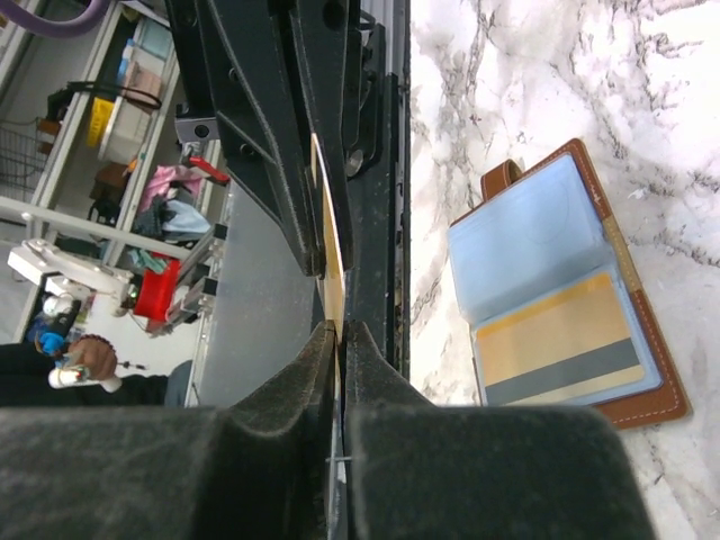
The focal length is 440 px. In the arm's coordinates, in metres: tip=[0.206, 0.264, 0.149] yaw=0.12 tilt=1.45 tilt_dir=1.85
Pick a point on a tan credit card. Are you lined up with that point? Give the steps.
Tan credit card: at (560, 349)
Where the gripper would land, going straight down: (562, 386)
Offset right in the picture ≈ 0.003 m
Offset up in the picture ≈ 0.018 m
Picture right, in the arm's axes = (cos(yaw), sin(yaw)) = (cos(0.12), sin(0.12)) = (0.993, 0.120)
Picture up, in the arm's axes = (-sin(yaw), cos(yaw)) = (-0.120, 0.993)
Move = offset right × picture right + offset up × picture up = 0.003 × (0.993, 0.120) + 0.018 × (-0.120, 0.993) = (0.001, 0.018) m
Goal = tip + move = (0.206, 0.264) + (0.001, 0.018) = (0.207, 0.282) m
Distance to move = √(0.001² + 0.018²) = 0.018 m
Lined up (within 0.02 m)? 0.018 < 0.02, so yes
